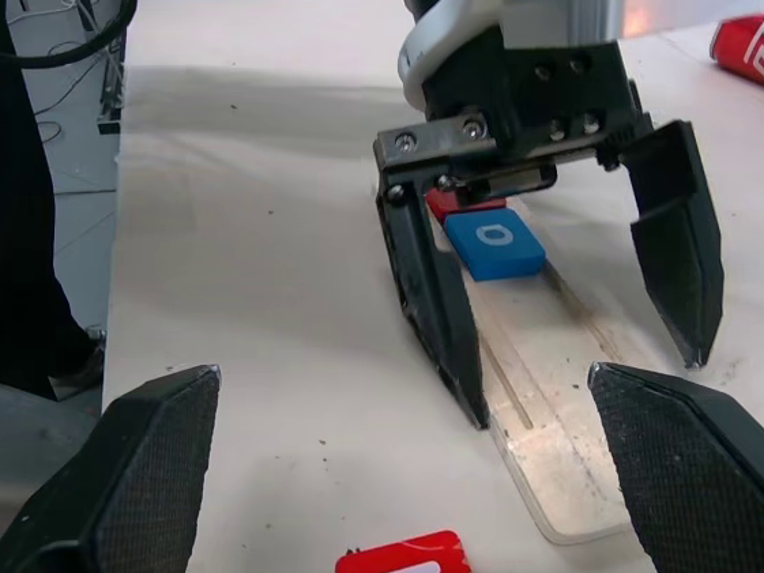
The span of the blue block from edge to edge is 3 centimeters.
